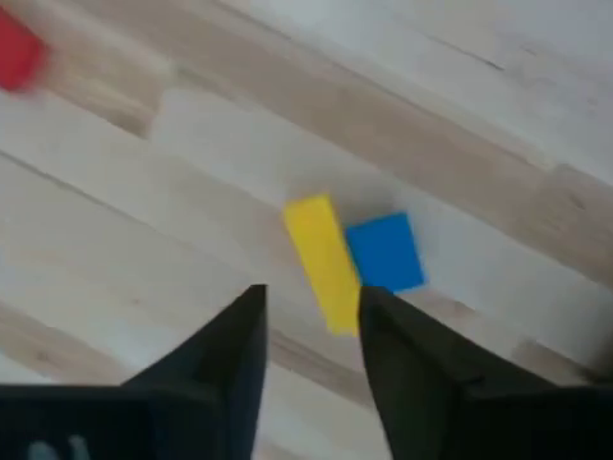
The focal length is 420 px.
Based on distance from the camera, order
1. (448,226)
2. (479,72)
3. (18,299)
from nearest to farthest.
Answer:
(479,72) < (448,226) < (18,299)

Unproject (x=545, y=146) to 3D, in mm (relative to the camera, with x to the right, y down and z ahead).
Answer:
(119, -42, 216)

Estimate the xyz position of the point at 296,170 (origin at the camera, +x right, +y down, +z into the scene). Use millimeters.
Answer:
(-6, -32, 223)

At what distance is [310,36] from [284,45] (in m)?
0.014

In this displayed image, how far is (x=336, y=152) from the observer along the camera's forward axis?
220mm

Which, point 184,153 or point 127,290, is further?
point 127,290

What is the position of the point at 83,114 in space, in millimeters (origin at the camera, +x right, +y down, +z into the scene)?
(-124, -64, 219)

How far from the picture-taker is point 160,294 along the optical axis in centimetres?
24.8

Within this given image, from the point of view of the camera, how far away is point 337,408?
0.264 metres

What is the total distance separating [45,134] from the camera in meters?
0.223

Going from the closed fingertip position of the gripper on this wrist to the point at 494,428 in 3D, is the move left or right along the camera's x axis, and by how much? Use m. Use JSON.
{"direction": "right", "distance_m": 0.022}

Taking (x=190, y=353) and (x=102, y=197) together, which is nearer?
(x=190, y=353)

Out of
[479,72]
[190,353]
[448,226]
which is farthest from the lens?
[448,226]

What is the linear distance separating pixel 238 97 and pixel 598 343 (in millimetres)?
241

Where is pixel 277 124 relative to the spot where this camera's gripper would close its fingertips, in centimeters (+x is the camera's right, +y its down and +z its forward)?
(-1.7, -7.5, 10.8)

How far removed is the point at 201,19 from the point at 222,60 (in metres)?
0.022

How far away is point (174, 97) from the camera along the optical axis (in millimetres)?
215

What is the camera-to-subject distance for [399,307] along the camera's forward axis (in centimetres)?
9.1

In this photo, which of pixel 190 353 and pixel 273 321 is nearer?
pixel 190 353

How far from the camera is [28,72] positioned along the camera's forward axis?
0.672 ft

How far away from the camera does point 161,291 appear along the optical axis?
247 millimetres

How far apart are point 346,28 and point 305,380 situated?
20.2cm

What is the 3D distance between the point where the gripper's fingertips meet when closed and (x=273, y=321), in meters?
0.146

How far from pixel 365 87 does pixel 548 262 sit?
136mm

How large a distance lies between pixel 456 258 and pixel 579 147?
0.262 ft

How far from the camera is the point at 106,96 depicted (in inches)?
8.50

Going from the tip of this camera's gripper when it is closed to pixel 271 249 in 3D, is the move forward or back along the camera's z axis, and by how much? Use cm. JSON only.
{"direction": "forward", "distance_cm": 12.7}
